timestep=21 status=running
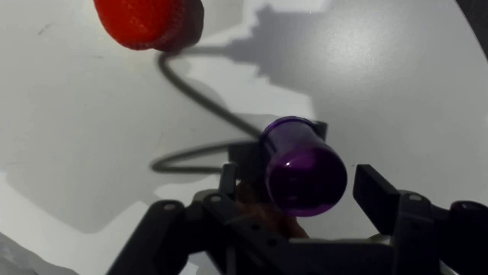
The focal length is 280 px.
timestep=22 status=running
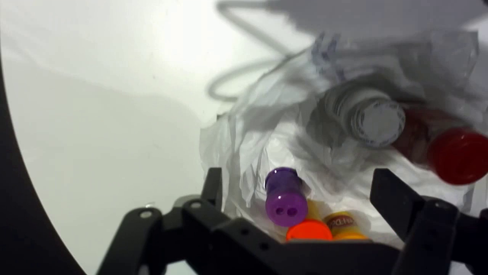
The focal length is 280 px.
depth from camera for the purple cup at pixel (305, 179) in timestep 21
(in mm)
155 mm
